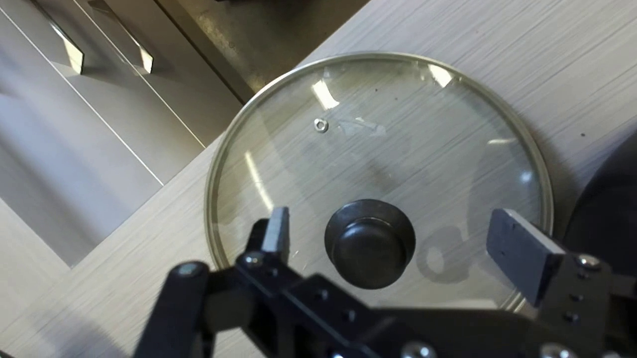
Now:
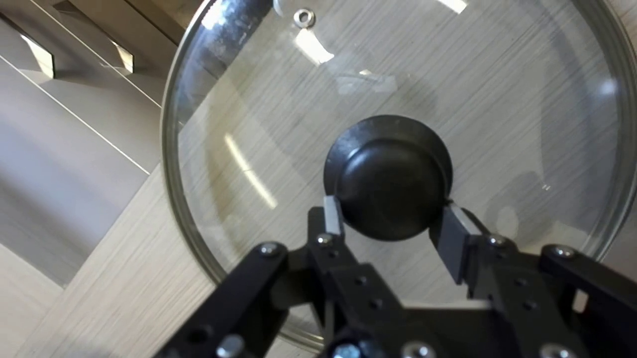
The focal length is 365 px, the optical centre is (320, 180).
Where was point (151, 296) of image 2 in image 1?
[143, 285]
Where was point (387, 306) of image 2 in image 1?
on the gripper
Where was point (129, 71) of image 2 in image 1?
[147, 72]
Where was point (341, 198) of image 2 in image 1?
moved
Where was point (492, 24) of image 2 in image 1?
[440, 119]
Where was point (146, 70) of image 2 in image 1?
[162, 72]
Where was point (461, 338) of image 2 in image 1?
on the gripper
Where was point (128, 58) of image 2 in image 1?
[148, 59]
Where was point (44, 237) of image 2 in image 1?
[59, 221]
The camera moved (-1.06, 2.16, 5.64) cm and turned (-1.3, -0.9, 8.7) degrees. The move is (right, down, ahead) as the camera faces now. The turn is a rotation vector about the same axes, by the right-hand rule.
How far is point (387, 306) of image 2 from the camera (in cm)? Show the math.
In image 1: it moves with the camera, so can't triangulate
Depth ≈ 8.9 cm
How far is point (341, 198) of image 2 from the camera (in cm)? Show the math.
In image 1: it moved, so can't triangulate
Depth ≈ 16.0 cm
